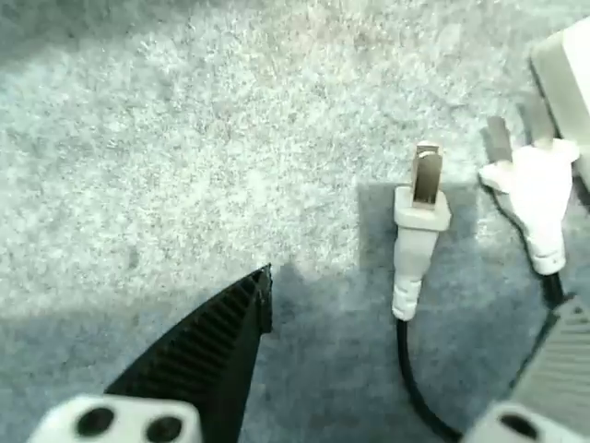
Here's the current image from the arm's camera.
Point (315, 41) is at a depth of 4.4 in.
Point (476, 57) has a depth from the camera of 4.4 in.
The depth at point (82, 280) is 5.5 in.
The z-distance from the camera to point (192, 83) is 4.6 in.
